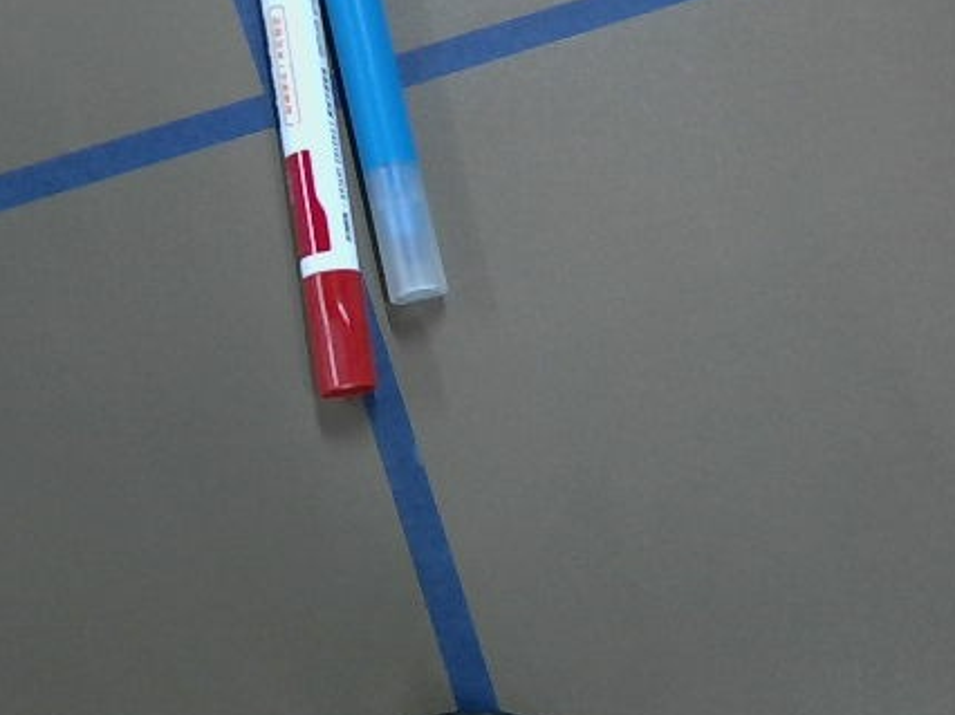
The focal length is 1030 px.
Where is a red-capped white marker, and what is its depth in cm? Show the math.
Pixel: (332, 290)
Opposite edges: (282, 140), (337, 132)
Span in the image = √((337 - 282)² + (140 - 132)²) = 56 px
Real span ≈ 1.5 cm
Depth = focal length × real span / span in the image = 1030 × 1.5 / 56 = 27.6 cm
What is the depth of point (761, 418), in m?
0.27
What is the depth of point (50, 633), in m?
0.26
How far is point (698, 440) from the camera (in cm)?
27.2
